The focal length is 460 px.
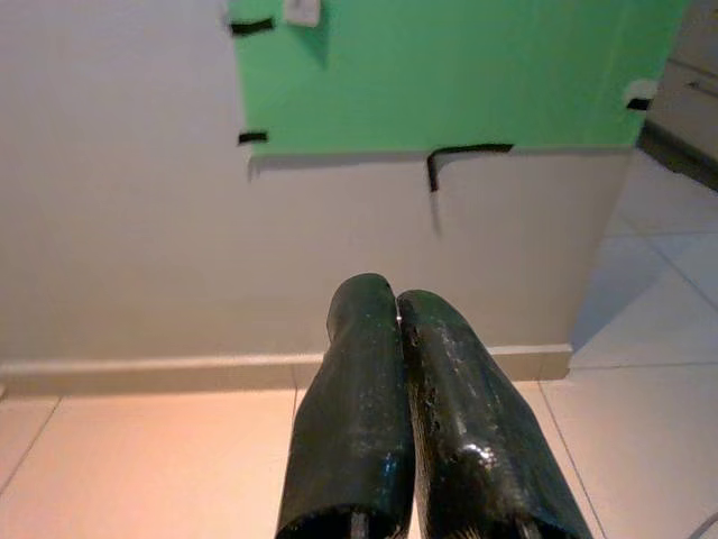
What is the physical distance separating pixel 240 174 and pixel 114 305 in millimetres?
389

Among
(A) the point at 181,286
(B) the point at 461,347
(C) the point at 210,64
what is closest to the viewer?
(B) the point at 461,347

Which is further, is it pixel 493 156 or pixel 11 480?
pixel 11 480

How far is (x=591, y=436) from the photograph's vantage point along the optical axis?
0.840 m

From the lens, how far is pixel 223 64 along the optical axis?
0.600 metres

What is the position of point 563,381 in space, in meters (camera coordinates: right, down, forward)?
(0.418, 0.242, 0.931)

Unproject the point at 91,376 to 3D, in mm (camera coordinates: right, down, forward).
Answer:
(-569, 236, 939)

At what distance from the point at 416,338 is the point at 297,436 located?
2.5cm

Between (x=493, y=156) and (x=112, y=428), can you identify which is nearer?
(x=493, y=156)

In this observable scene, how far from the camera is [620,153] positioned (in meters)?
0.675

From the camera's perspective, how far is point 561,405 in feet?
2.921

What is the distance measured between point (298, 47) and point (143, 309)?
0.567 metres

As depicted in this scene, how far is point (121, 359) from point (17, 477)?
26.5 centimetres

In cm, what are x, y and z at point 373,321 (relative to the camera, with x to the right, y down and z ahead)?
(0.2, 1.0, 7.5)

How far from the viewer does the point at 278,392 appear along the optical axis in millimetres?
954

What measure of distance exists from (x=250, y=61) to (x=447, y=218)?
0.378 meters

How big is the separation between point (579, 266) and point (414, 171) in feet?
1.170

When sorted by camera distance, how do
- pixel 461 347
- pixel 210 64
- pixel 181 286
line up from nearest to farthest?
pixel 461 347 → pixel 210 64 → pixel 181 286

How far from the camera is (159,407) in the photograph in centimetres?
93.9

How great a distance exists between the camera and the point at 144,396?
3.154 ft

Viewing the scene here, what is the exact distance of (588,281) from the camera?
817 millimetres

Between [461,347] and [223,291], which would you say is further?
[223,291]

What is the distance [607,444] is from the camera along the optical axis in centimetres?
82.8
